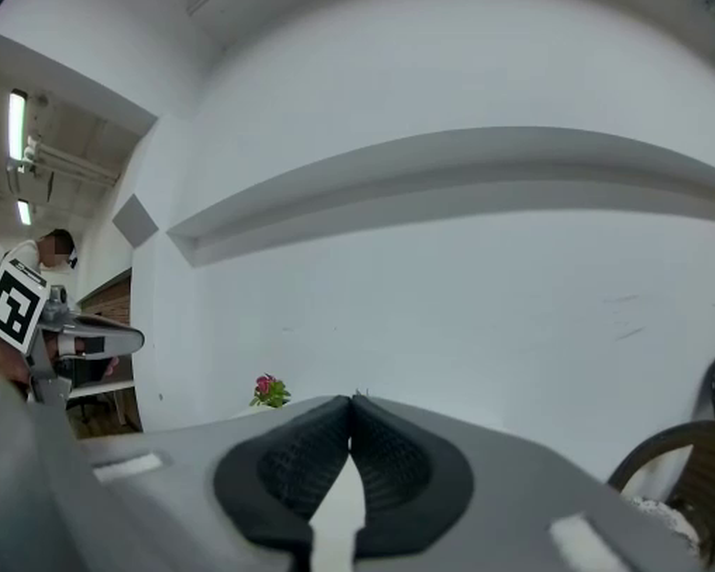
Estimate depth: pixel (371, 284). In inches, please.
Roughly 23.8 inches from the viewpoint.

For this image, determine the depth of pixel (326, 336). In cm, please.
Close to 62.9 centimeters.

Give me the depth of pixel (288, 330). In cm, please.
Looks like 67.3 centimeters.

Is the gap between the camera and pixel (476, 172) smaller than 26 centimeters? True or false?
False

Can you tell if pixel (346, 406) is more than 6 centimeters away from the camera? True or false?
True

